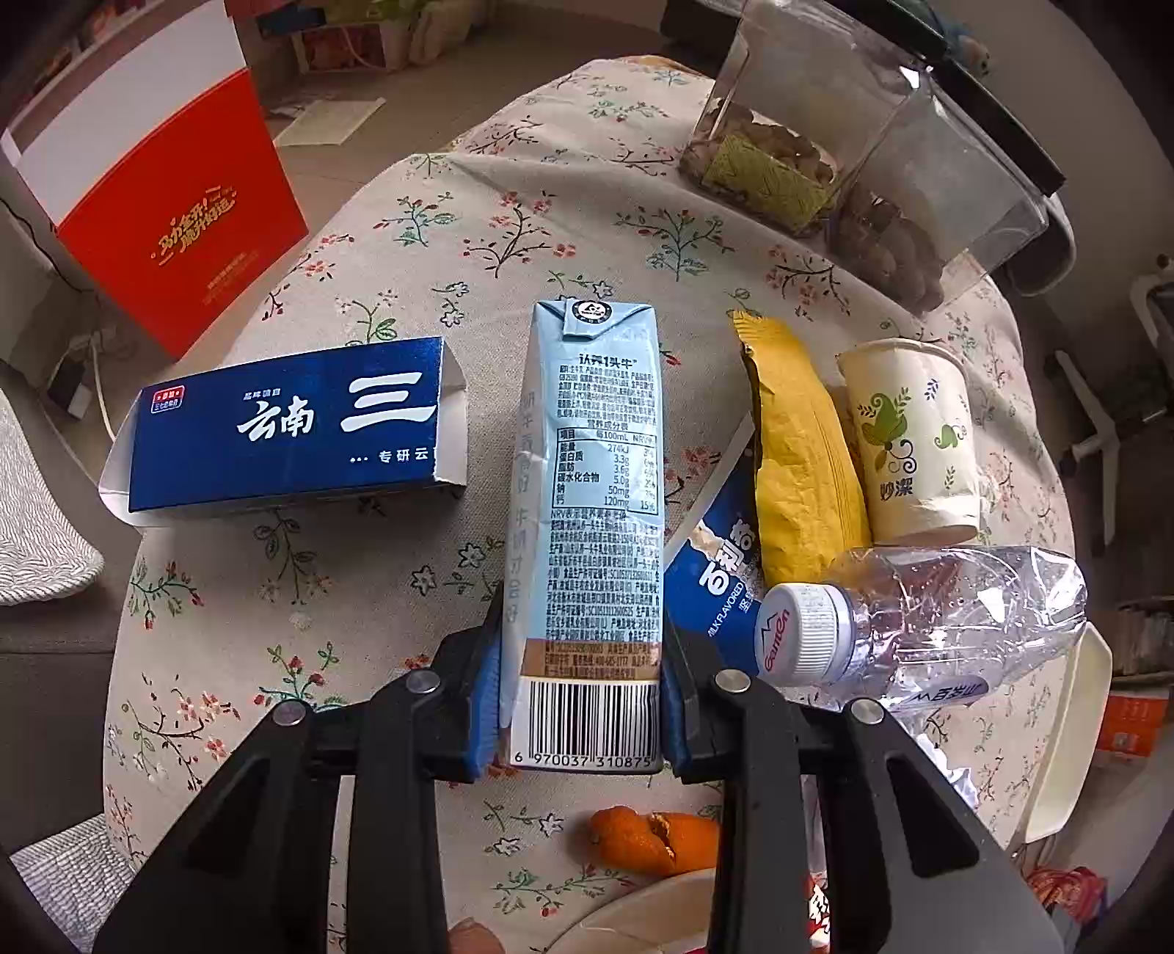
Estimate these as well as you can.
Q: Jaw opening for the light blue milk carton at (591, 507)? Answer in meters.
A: 0.033m
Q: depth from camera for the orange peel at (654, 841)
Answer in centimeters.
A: 11.5cm
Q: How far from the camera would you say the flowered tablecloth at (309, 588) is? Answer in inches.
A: 5.4in
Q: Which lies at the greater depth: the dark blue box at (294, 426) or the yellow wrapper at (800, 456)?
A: the yellow wrapper
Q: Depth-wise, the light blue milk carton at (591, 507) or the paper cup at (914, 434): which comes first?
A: the light blue milk carton
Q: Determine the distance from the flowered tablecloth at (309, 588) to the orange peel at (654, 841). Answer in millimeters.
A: 147mm
